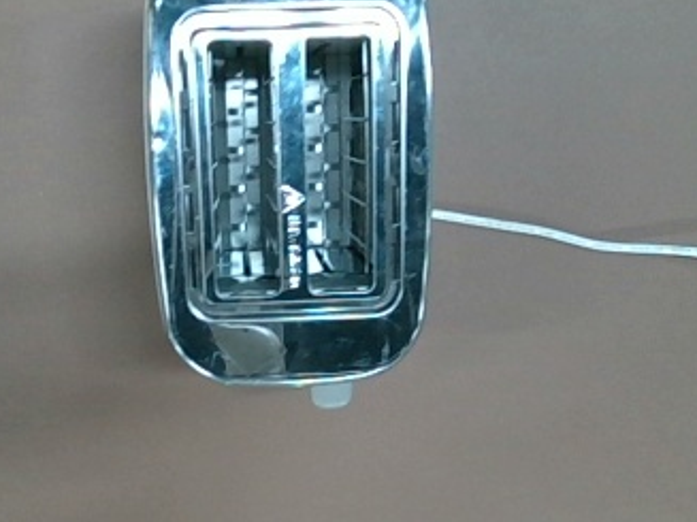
Question: how far is the toaster at [288, 186] from the point at [376, 288] in real life
Answer: About 7.6 centimetres

Question: So how far away from us is the toaster at [288, 186] in this picture?
Answer: About 45.3 centimetres

Question: Could you estimate how far the point at [376, 288] is from the camera?
Answer: About 46.9 centimetres

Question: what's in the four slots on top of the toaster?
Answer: it only has two slots, and they're empty.

Question: What's the range from the camera to the point at [301, 226]?
Answer: About 45.8 centimetres

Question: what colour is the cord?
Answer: the cord is white.

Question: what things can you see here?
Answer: there's a toaster with a power cord on a plain brownish surface.

